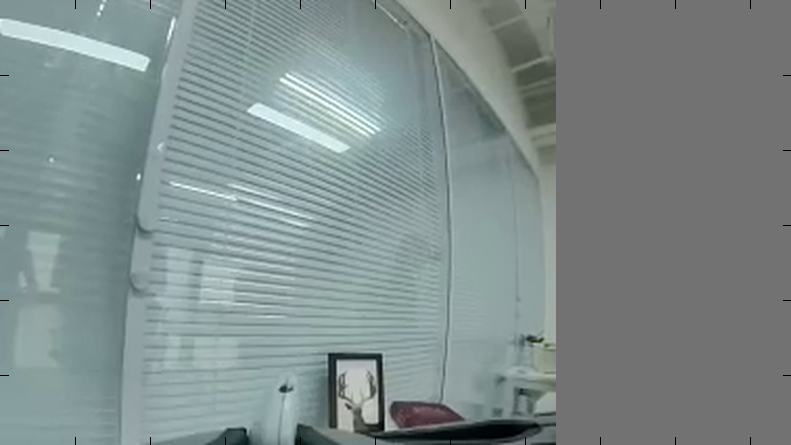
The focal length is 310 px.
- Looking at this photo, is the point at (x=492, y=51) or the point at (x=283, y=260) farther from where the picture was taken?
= point at (x=492, y=51)
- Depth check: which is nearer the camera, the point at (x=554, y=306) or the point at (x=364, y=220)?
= point at (x=364, y=220)
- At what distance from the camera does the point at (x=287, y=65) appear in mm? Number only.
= 796
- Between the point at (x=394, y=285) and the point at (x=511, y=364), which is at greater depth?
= point at (x=511, y=364)
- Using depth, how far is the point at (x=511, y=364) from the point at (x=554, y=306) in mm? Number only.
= 1169
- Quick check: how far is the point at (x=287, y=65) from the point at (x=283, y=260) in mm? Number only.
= 503
